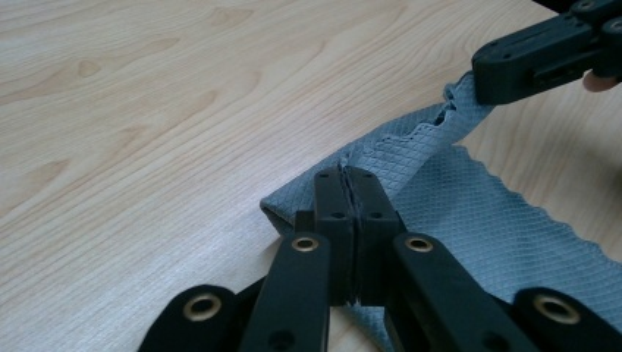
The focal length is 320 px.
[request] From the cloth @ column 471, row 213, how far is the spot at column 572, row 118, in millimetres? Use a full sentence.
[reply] A straight line from the cloth @ column 471, row 213 to the spot at column 572, row 118 would be 148 millimetres long.
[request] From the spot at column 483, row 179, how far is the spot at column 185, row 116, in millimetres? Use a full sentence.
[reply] A straight line from the spot at column 483, row 179 to the spot at column 185, row 116 would be 172 millimetres long.
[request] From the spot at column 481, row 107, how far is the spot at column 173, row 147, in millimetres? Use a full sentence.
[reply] A straight line from the spot at column 481, row 107 to the spot at column 173, row 147 would be 148 millimetres long.
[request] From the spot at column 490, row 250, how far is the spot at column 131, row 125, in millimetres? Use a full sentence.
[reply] A straight line from the spot at column 490, row 250 to the spot at column 131, row 125 would be 195 millimetres long.
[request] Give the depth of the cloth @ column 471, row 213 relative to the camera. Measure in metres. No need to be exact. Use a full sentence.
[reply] Along the camera's viewing axis, the cloth @ column 471, row 213 is 0.17 metres out.
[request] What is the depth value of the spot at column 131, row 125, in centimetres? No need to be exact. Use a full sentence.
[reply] The distance between the lens and the spot at column 131, row 125 is 17 centimetres.
